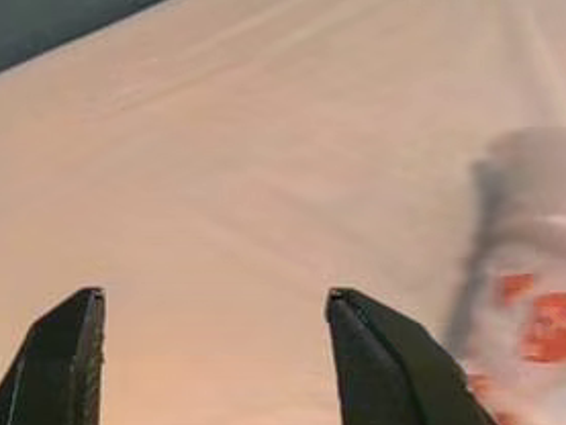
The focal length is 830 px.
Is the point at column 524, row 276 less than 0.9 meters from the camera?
Yep
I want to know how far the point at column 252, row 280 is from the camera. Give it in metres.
0.505 meters
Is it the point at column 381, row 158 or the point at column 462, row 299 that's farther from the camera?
The point at column 381, row 158
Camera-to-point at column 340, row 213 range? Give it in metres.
0.554 meters
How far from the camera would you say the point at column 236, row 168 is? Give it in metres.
0.585 meters
